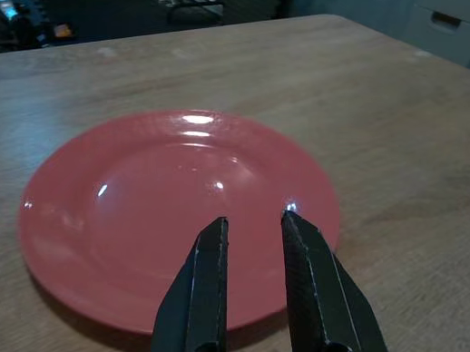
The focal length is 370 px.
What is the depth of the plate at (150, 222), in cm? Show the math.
Actual span ≈ 20.3 cm
Opposite edges: (19, 230), (337, 212)
Apparent span = √((337 - 19)² + (230 - 212)²) = 319 px
Depth = focal length × actual span / apparent span = 370 × 20.3 / 319 = 23.5 cm
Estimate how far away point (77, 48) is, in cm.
47.6
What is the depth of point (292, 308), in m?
0.084
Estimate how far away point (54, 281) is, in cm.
19.7
